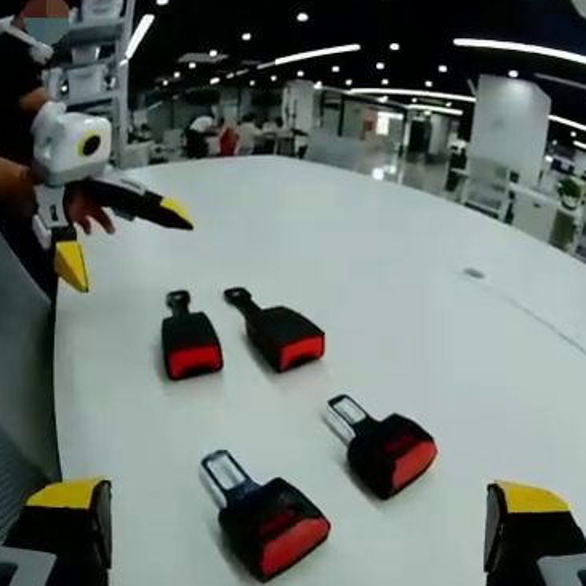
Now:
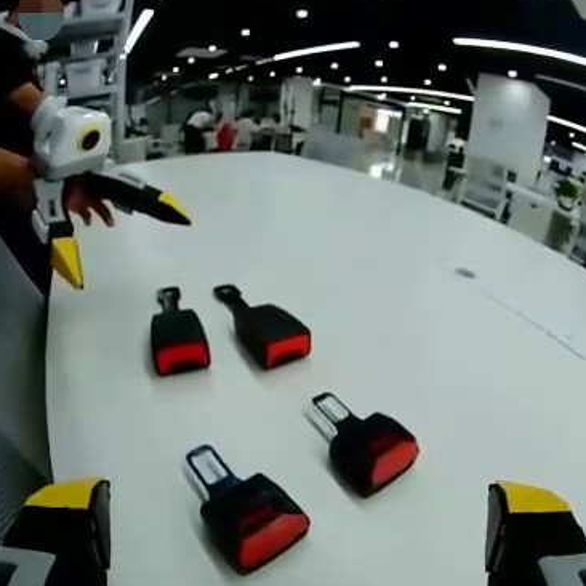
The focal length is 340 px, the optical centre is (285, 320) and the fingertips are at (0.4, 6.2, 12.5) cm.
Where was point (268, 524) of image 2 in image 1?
[289, 529]
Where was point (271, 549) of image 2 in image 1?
[292, 555]
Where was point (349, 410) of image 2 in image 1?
[366, 412]
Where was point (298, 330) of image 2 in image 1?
[311, 332]
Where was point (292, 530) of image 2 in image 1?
[313, 535]
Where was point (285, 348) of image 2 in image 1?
[298, 350]
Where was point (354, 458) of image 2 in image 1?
[373, 460]
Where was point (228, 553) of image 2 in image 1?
[248, 559]
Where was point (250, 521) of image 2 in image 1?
[270, 526]
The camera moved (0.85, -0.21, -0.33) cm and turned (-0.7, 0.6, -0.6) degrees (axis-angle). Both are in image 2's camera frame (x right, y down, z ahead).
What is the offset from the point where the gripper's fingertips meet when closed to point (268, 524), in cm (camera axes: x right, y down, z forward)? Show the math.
In image 1: (289, 529)
Lens distortion: too large to triangulate
Estimated depth ≈ 16.0 cm
Right of the camera ≈ -0.9 cm
Down from the camera ≈ 11.0 cm
From the fingertips = (right, down, depth) − fingertips = (-0.9, 11.0, 16.0) − (0.4, 6.2, 12.5) = (-1.3, 4.8, 3.5) cm
Between the fingers? no
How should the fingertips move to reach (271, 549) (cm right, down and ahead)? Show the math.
In image 1: (292, 555)
Lens distortion: too large to triangulate
Estimated depth ≈ 15.6 cm
Right of the camera ≈ -0.8 cm
Down from the camera ≈ 12.6 cm
From the fingertips = (right, down, depth) − fingertips = (-0.8, 12.6, 15.6) − (0.4, 6.2, 12.5) = (-1.2, 6.4, 3.1) cm
Between the fingers? no
